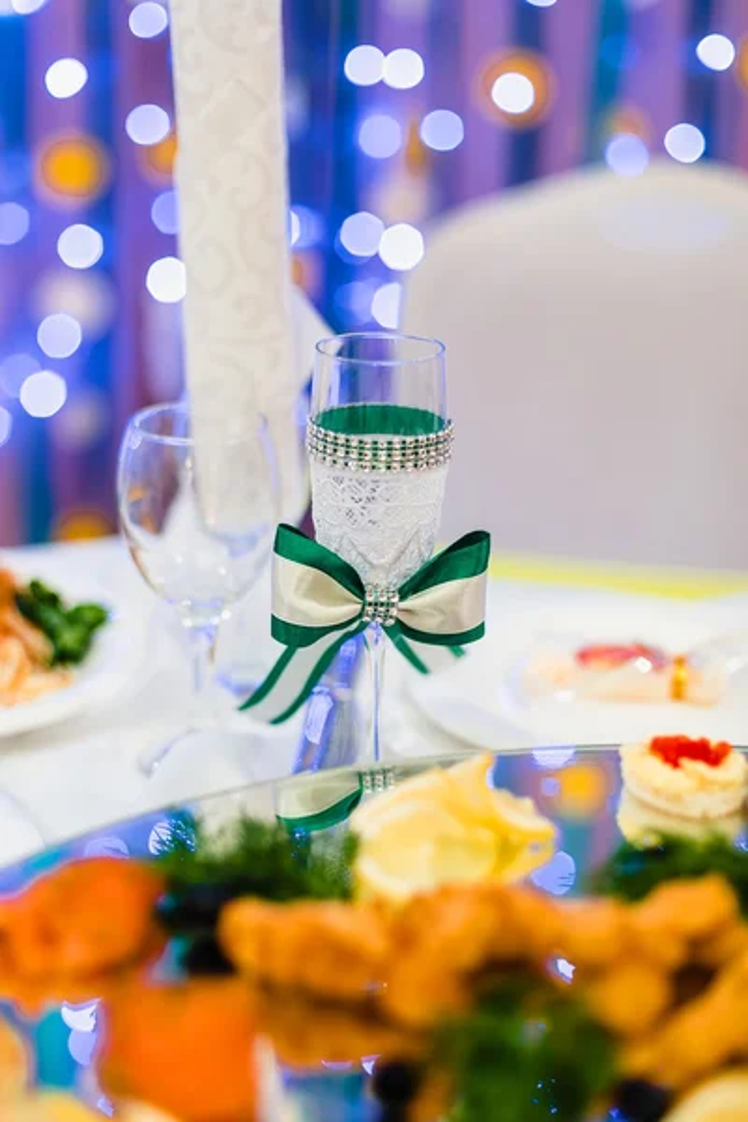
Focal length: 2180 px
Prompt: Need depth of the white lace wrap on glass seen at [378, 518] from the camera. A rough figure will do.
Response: 99 centimeters

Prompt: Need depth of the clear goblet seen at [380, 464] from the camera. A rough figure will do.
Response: 98 centimeters

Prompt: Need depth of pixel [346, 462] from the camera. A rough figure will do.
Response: 98 centimeters

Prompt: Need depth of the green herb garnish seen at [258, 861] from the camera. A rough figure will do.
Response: 83 centimeters

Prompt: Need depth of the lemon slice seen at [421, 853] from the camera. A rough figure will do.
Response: 85 centimeters

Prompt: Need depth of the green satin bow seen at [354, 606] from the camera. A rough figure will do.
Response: 101 centimeters

